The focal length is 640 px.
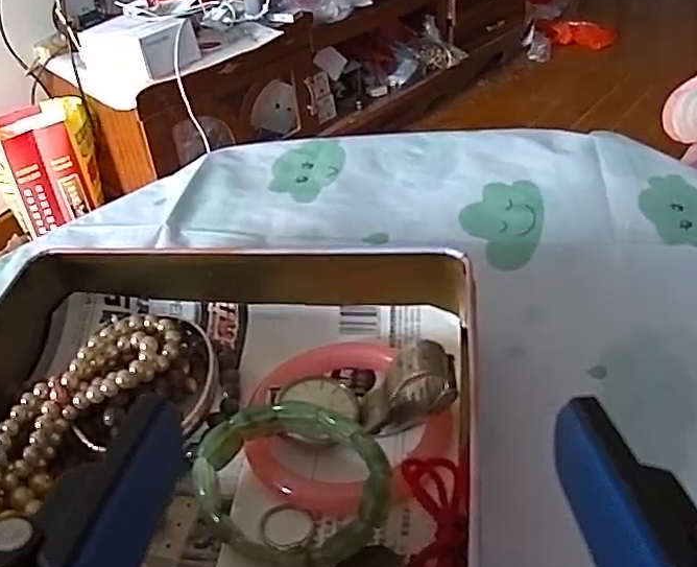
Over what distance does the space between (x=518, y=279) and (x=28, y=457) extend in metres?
0.224

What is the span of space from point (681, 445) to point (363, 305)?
5.69 inches

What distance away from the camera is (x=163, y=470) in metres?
0.105

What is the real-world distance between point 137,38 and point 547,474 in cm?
102.7

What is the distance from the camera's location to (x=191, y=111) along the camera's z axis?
44.68 inches

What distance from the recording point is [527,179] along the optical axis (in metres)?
0.344

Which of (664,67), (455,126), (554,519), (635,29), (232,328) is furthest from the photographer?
(635,29)

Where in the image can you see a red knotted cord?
[441, 518]

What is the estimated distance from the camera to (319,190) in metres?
0.355

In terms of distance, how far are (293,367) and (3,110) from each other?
1.378 metres

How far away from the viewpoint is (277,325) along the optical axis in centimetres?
28.0

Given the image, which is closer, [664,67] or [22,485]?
[22,485]

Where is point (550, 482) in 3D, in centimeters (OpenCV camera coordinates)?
(7.1, 7.2, 21.2)

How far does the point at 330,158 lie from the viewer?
14.85 inches

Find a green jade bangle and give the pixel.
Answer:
(213, 467)

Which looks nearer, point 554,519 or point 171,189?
point 554,519

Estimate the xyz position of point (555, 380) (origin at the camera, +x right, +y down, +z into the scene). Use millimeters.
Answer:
(83, 40, 246)

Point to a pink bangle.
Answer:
[317,362]

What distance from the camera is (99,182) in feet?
4.399

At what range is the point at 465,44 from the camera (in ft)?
5.839
